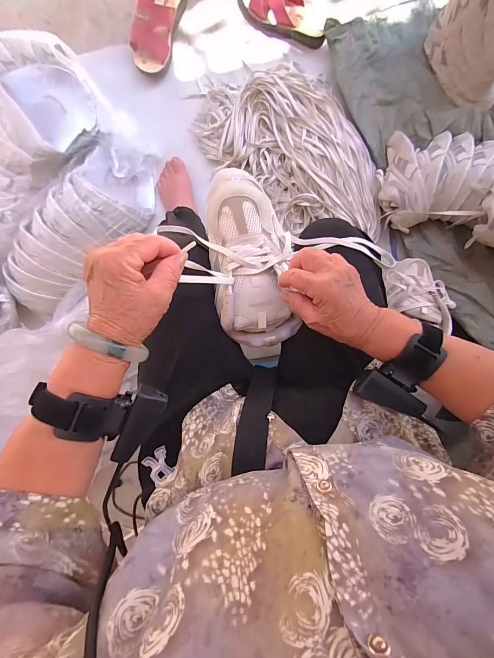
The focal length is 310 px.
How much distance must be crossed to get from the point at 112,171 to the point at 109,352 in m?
0.655

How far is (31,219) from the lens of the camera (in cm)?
67.0

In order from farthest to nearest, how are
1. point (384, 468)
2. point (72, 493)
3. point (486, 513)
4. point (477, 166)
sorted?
point (477, 166), point (72, 493), point (384, 468), point (486, 513)

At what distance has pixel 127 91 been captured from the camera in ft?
2.713

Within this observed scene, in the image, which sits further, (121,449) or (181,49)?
(181,49)

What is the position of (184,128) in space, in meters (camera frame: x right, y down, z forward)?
(-0.152, -0.502, 0.837)

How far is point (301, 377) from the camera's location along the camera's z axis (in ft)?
1.304

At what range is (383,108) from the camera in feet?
2.550

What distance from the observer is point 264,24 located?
2.682ft

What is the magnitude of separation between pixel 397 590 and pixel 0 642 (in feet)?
0.719

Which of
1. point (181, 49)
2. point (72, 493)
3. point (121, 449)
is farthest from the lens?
point (181, 49)

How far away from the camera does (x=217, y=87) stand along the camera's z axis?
81.5cm

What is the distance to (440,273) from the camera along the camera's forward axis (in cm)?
77.1

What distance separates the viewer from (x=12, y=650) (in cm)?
16.4

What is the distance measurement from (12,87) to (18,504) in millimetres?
812

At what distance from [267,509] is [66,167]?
757mm

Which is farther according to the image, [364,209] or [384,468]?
[364,209]

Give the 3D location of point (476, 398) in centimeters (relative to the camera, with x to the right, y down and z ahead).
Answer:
(21.0, 6.5, 26.1)

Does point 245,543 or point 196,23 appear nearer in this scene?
point 245,543

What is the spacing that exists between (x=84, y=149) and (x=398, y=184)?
0.682m

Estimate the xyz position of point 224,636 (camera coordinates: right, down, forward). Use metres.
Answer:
(-0.011, 0.151, 0.140)

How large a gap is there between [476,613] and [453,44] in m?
1.079

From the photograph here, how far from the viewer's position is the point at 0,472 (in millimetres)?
227
